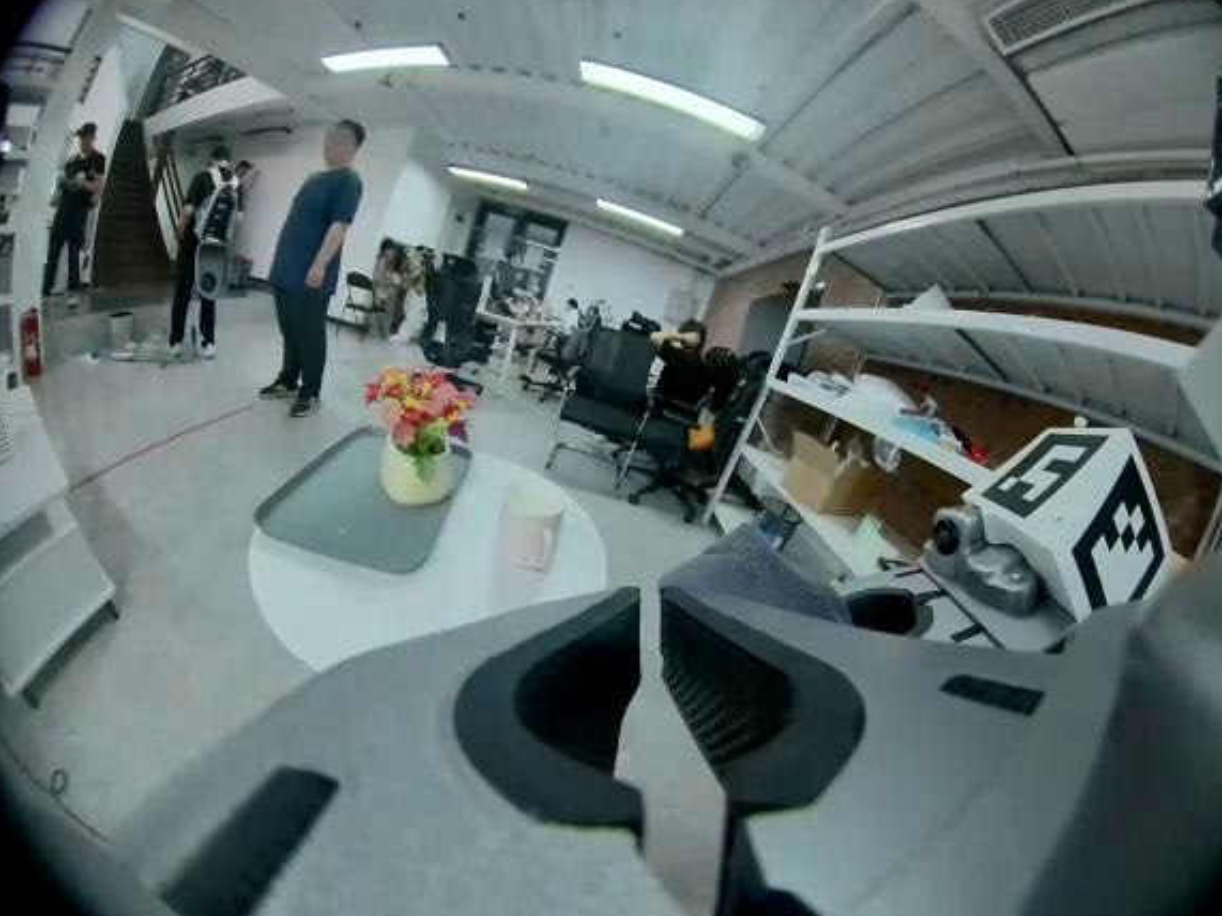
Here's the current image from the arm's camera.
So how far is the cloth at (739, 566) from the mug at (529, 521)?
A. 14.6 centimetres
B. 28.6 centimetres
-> B
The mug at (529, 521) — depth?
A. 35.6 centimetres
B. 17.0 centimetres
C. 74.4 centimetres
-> A
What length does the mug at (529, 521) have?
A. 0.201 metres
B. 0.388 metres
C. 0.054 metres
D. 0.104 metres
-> D
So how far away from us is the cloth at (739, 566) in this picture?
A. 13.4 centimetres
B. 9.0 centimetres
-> A
